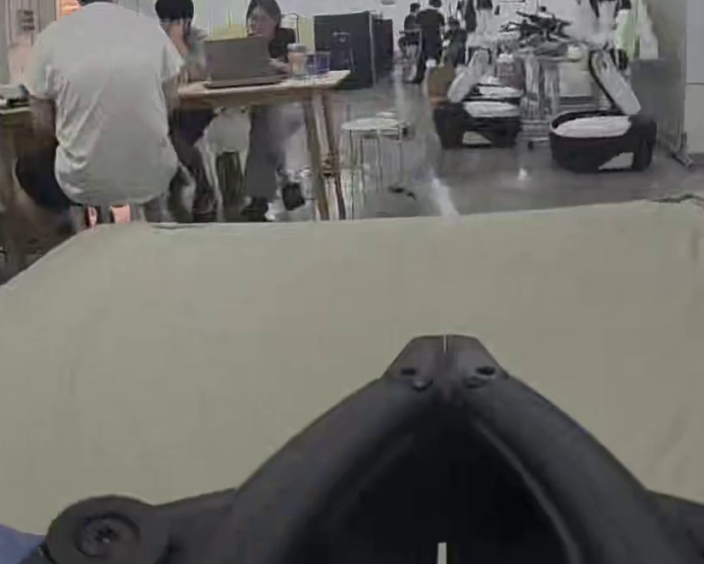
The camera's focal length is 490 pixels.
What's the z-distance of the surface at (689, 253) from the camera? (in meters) 0.797 meters from the camera.
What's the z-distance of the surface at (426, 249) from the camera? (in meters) 0.981 meters from the camera.
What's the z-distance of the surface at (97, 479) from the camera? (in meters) 0.493 meters from the camera.
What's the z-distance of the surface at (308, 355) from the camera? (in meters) 0.697 meters from the camera.
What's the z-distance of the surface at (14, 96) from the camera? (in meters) 1.949 meters from the camera.
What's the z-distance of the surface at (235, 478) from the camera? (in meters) 0.504 meters from the camera.
